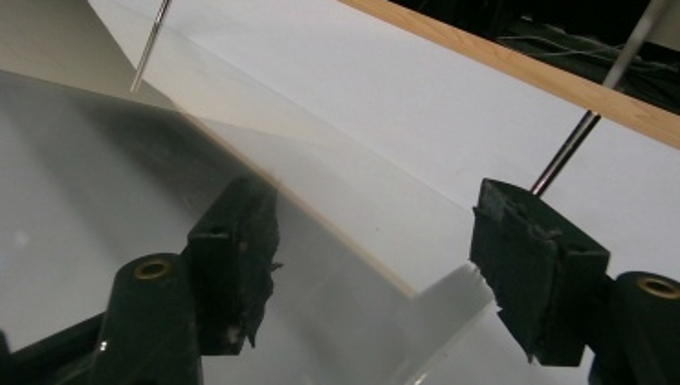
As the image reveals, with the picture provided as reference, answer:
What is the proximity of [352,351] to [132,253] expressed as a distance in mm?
106

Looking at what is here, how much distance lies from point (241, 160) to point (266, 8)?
0.225 metres

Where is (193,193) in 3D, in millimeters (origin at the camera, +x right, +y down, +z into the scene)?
(-76, 1, 206)

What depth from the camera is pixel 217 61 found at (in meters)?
0.304

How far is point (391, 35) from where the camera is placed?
35.2 centimetres

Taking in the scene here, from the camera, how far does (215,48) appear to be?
320 millimetres

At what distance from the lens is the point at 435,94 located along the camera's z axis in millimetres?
286

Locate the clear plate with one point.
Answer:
(83, 248)

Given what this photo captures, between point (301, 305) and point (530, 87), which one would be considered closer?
point (301, 305)

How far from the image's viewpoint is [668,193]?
0.735ft

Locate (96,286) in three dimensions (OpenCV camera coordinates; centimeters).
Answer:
(-10.2, 4.0, 16.4)

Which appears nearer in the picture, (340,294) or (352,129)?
(340,294)

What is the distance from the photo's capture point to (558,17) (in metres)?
1.897

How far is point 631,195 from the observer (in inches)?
8.73

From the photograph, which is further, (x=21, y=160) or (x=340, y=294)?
(x=21, y=160)

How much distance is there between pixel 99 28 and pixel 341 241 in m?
0.303

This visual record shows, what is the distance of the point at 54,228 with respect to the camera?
7.23 inches

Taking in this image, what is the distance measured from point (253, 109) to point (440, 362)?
0.189 meters
